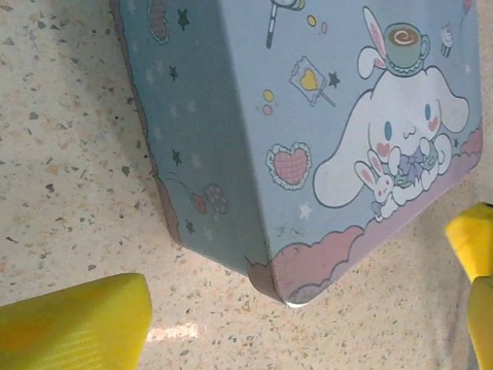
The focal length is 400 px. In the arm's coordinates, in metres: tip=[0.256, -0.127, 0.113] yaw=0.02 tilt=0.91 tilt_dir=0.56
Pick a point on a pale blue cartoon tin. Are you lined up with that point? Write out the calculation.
Pale blue cartoon tin: pixel (298, 40)
Going straight down, the gripper lands at: (122, 221)
Error right in the image ≈ 0.024 m
Error up in the image ≈ 0.066 m
Image right, in the arm's axes = (cos(yaw), sin(yaw)) = (cos(0.02), sin(0.02)) = (1.000, 0.020)
Image up, in the arm's axes = (-sin(yaw), cos(yaw)) = (-0.020, 1.000)
Move = error right * image right + error up * image up = 0.024 * (1.000, 0.020) + 0.066 * (-0.020, 1.000) = (0.023, 0.066) m
Target = tip + move = (0.256, -0.127) + (0.023, 0.066) = (0.279, -0.061) m
Distance to move = sqrt(0.023^2 + 0.066^2) = 0.070 m
Lined up (within 0.02 m)? 0.070 >= 0.02, so no
